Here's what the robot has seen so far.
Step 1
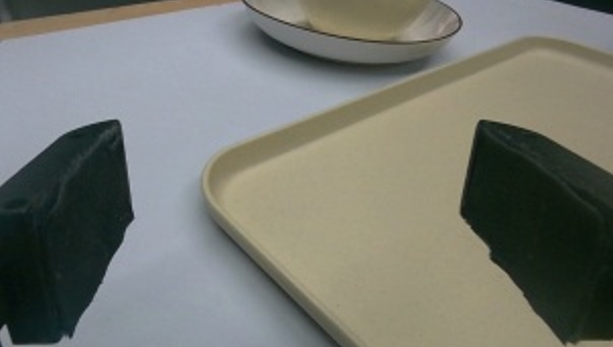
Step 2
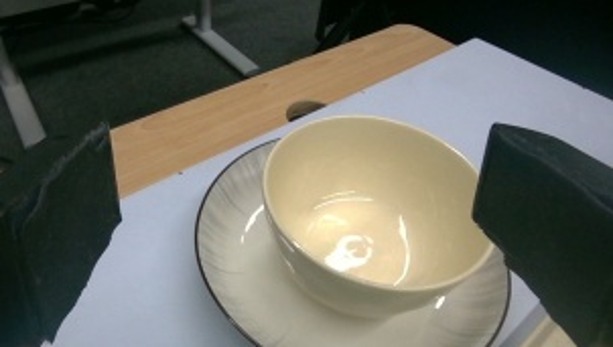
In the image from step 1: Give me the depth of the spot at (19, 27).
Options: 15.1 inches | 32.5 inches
15.1 inches

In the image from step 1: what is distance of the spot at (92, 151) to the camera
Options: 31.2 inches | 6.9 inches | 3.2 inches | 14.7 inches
3.2 inches

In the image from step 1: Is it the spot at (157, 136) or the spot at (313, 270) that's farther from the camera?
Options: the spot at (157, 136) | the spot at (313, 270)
the spot at (157, 136)

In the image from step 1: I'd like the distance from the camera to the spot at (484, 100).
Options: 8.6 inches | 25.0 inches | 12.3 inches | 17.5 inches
12.3 inches

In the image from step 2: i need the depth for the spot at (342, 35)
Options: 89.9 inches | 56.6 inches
56.6 inches

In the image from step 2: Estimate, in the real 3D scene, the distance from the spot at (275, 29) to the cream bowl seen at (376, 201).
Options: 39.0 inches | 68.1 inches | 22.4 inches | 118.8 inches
68.1 inches

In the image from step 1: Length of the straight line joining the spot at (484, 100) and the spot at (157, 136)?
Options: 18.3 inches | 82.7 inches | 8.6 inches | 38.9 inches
8.6 inches

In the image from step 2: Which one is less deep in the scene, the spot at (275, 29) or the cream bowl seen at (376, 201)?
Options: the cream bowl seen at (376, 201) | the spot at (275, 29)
the cream bowl seen at (376, 201)

